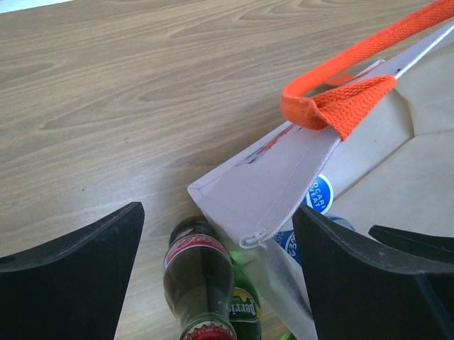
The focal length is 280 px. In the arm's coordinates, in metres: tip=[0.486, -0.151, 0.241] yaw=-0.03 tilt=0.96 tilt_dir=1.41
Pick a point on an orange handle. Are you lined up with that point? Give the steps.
Orange handle: pixel (339, 108)
Going straight down, the gripper lands at: (195, 200)
Gap right in the image ≈ 0.049 m
Gap up in the image ≈ 0.044 m
Image right, in the arm's axes = (cos(yaw), sin(yaw)) = (cos(-0.03), sin(-0.03)) = (1.000, -0.030)
Image up, in the arm's axes = (-sin(yaw), cos(yaw)) = (0.030, 1.000)
Move = gap right * image right + gap up * image up = 0.049 * (1.000, -0.030) + 0.044 * (0.030, 1.000) = (0.050, 0.043) m
Target = tip + move = (0.486, -0.151) + (0.050, 0.043) = (0.536, -0.108) m
Distance to move = sqrt(0.050^2 + 0.043^2) = 0.066 m
Lined up (within 0.02 m)? 0.066 >= 0.02, so no
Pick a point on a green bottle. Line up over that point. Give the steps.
Green bottle: pixel (245, 315)
Going straight down, the gripper lands at: (195, 200)
Gap right in the image ≈ 0.036 m
Gap up in the image ≈ -0.097 m
Image right, in the arm's axes = (cos(yaw), sin(yaw)) = (cos(-0.03), sin(-0.03)) = (1.000, -0.030)
Image up, in the arm's axes = (-sin(yaw), cos(yaw)) = (0.030, 1.000)
Move = gap right * image right + gap up * image up = 0.036 * (1.000, -0.030) + (-0.097) * (0.030, 1.000) = (0.033, -0.098) m
Target = tip + move = (0.486, -0.151) + (0.033, -0.098) = (0.519, -0.249) m
Distance to move = sqrt(0.033^2 + (-0.098)^2) = 0.103 m
Lined up before moving (within 0.02 m)? 0.103 >= 0.02, so no
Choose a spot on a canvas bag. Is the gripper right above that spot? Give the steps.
Canvas bag: pixel (390, 173)
Going straight down, the gripper lands at: (195, 200)
Gap right in the image ≈ 0.261 m
Gap up in the image ≈ 0.034 m
Image right, in the arm's axes = (cos(yaw), sin(yaw)) = (cos(-0.03), sin(-0.03)) = (1.000, -0.030)
Image up, in the arm's axes = (-sin(yaw), cos(yaw)) = (0.030, 1.000)
Move = gap right * image right + gap up * image up = 0.261 * (1.000, -0.030) + 0.034 * (0.030, 1.000) = (0.262, 0.026) m
Target = tip + move = (0.486, -0.151) + (0.262, 0.026) = (0.748, -0.125) m
Distance to move = sqrt(0.262^2 + 0.026^2) = 0.263 m
Lined up (within 0.02 m)? 0.263 >= 0.02, so no
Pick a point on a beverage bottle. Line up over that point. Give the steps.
Beverage bottle: pixel (197, 265)
Going straight down, the gripper lands at: (195, 200)
Gap right in the image ≈ -0.007 m
Gap up in the image ≈ -0.043 m
Image right, in the arm's axes = (cos(yaw), sin(yaw)) = (cos(-0.03), sin(-0.03)) = (1.000, -0.030)
Image up, in the arm's axes = (-sin(yaw), cos(yaw)) = (0.030, 1.000)
Move = gap right * image right + gap up * image up = -0.007 * (1.000, -0.030) + (-0.043) * (0.030, 1.000) = (-0.008, -0.043) m
Target = tip + move = (0.486, -0.151) + (-0.008, -0.043) = (0.478, -0.194) m
Distance to move = sqrt((-0.008)^2 + (-0.043)^2) = 0.044 m
Lined up before moving (within 0.02 m)? 0.044 >= 0.02, so no
